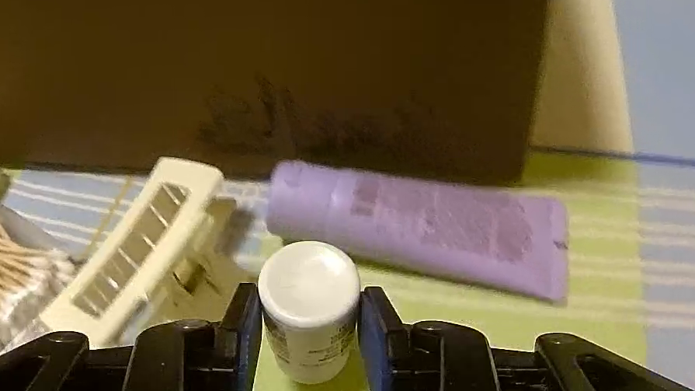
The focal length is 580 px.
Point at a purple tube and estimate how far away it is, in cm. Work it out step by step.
Location: (498, 239)
Edge pixels: (268, 202), (565, 251)
Apparent size = sqrt((565 - 268)**2 + (251 - 202)**2) = 301 px
Physical size ~ 11.0 cm
Distance = focal length * physical size / apparent size = 580 * 11.0 / 301 = 21.2 cm
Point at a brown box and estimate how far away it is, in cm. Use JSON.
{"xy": [261, 28], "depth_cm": 18.3}
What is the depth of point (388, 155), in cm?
22.1
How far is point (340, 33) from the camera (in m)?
0.179
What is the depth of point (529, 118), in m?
0.192
